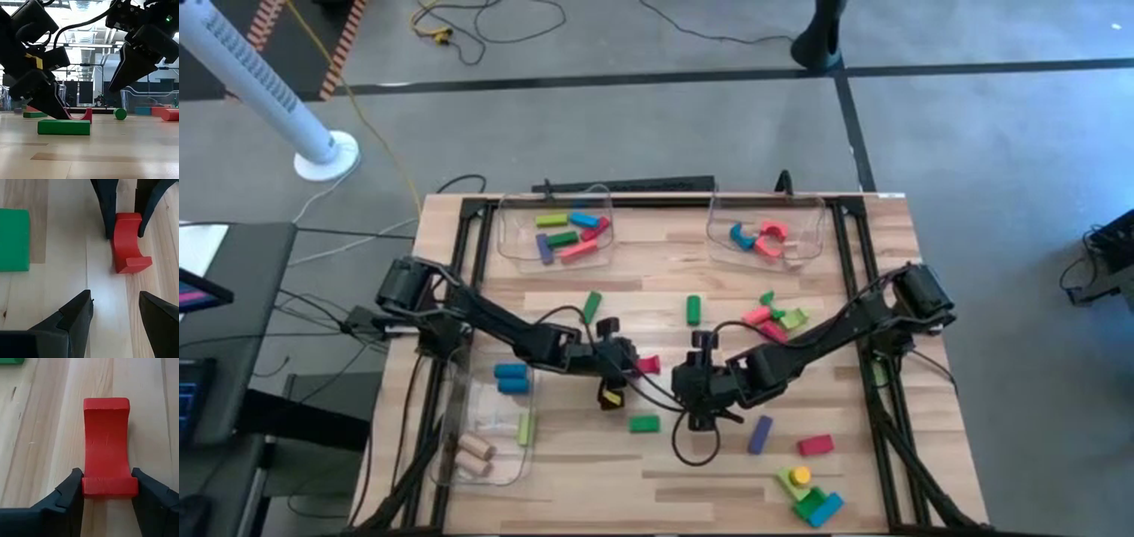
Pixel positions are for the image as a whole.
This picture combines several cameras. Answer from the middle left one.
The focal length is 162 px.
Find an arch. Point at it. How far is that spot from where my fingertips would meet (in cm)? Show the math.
Where the fingertips would meet: pixel (116, 296), depth ≈ 10.9 cm
Arch: pixel (131, 248), depth ≈ 18.3 cm
Forward = object depth − fingertip depth = 18.3 − 10.9 = 7.4 cm
Right of the fingertips ≈ 2.3 cm
Down from the fingertips ≈ -4.2 cm
Distance = √(forward² + right² + down²) = √(7.4² + 2.3² + (-4.2)²) = 8.8 cm
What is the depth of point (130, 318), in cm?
17.3
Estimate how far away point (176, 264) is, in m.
0.208
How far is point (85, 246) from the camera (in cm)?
18.3
